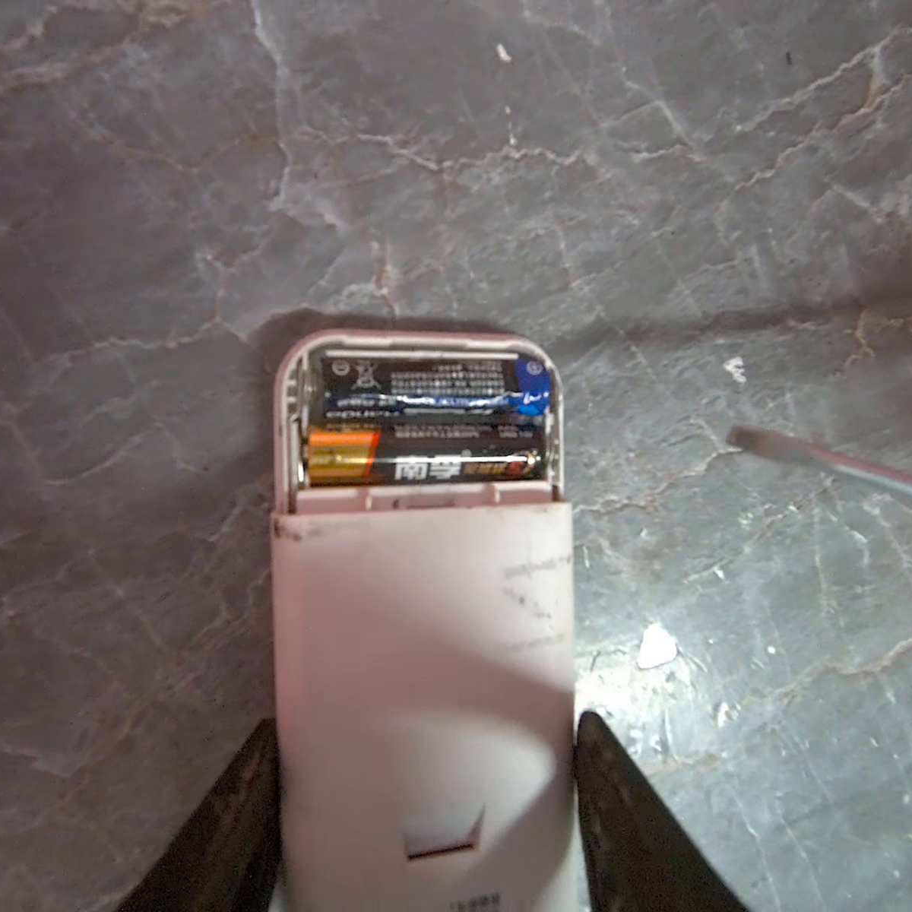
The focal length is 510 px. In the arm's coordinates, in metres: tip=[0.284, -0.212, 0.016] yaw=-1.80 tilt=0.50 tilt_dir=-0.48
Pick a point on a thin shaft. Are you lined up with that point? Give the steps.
Thin shaft: pixel (780, 448)
Where the gripper would land: (423, 749)
Error right in the image ≈ 0.082 m
Error up in the image ≈ 0.052 m
Image right, in the arm's axes = (cos(yaw), sin(yaw)) = (cos(-1.80), sin(-1.80)) = (-0.227, -0.974)
Image up, in the arm's axes = (-sin(yaw), cos(yaw)) = (0.974, -0.227)
Move = error right × image right + error up × image up = 0.082 × (-0.227, -0.974) + 0.052 × (0.974, -0.227) = (0.032, -0.092) m
New position = tip + move = (0.284, -0.212) + (0.032, -0.092) = (0.316, -0.304) m
Distance to move = √(0.032² + (-0.092)²) = 0.097 m
Lined up (within 0.02 m)? 0.097 ≥ 0.02, so no
